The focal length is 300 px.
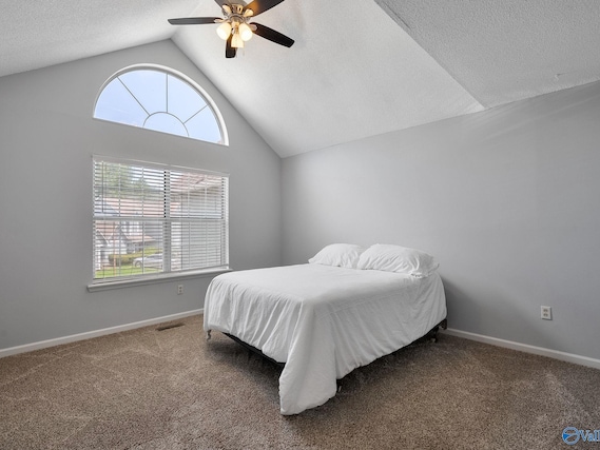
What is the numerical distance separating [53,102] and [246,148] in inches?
90.3

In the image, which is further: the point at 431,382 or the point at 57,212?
the point at 57,212

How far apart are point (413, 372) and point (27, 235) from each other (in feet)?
11.7

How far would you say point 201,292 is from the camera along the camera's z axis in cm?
394

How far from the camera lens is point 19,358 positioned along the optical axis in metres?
2.50

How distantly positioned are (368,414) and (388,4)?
7.76 ft

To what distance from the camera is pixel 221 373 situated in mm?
2307

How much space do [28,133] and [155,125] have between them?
124 cm

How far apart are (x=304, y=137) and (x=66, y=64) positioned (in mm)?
2796

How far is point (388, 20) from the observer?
2.57m

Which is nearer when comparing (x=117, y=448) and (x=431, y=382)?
(x=117, y=448)

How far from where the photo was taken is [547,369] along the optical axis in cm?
242

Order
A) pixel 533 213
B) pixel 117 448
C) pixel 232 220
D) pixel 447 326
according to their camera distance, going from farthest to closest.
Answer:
pixel 232 220 > pixel 447 326 > pixel 533 213 > pixel 117 448

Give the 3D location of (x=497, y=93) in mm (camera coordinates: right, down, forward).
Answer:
(1717, -1152, 2698)

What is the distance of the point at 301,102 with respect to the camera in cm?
381

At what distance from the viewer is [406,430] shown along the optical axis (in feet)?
5.48

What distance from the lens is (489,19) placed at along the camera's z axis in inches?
70.1

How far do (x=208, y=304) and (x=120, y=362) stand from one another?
2.73 ft

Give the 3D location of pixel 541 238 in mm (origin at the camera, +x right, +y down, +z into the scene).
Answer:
(2093, 119, 2699)

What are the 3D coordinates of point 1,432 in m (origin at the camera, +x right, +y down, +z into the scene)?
(-1.63, 1.13, 1.58)

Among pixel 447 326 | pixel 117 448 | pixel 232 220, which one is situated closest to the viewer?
pixel 117 448

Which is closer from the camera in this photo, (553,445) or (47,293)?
(553,445)

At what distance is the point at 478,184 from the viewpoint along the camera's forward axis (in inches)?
120
